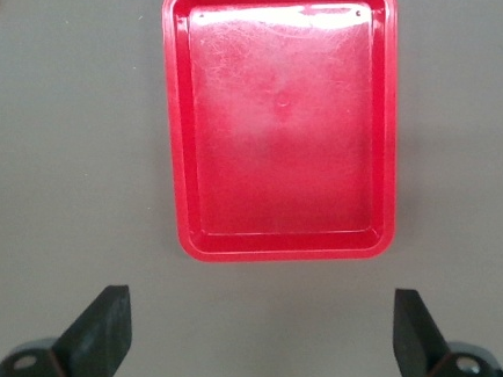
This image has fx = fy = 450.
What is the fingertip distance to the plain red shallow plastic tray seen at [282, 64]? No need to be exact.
The plain red shallow plastic tray seen at [282, 64] is 40 cm away.

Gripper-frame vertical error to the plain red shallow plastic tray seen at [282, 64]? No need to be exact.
The gripper's vertical error to the plain red shallow plastic tray seen at [282, 64], expressed in its own frame, is 10 cm up.

